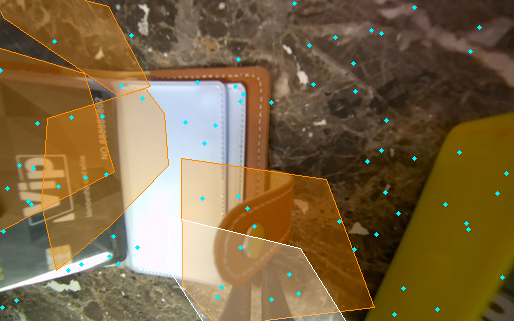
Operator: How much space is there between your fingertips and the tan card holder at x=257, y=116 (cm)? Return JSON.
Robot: {"answer_cm": 7.2}
